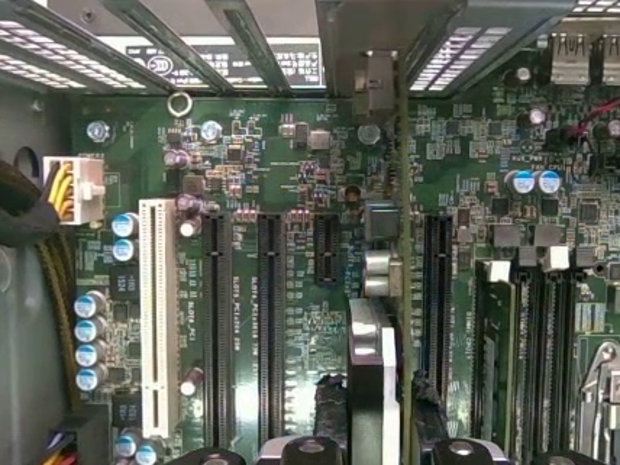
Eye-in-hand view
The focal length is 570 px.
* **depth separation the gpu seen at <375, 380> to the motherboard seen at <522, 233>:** 74 mm
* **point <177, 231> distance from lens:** 213 mm
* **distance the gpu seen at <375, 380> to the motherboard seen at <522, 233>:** 104 mm
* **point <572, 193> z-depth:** 207 mm
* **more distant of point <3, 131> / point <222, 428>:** point <222, 428>
